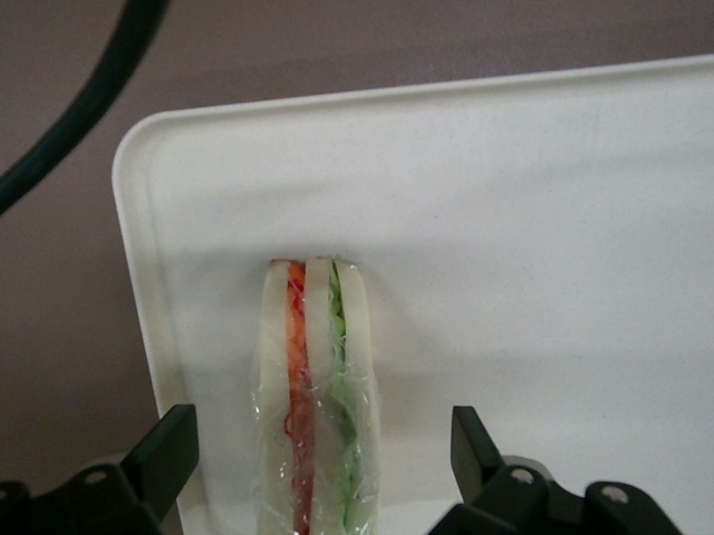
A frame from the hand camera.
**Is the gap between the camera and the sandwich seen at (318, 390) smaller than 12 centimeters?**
nope

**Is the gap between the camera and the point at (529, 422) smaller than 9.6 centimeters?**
nope

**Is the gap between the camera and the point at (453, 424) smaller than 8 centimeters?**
nope

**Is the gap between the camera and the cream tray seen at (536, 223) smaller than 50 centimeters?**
yep

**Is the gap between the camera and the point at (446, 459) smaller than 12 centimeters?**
nope

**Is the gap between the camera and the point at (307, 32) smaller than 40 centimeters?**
yep

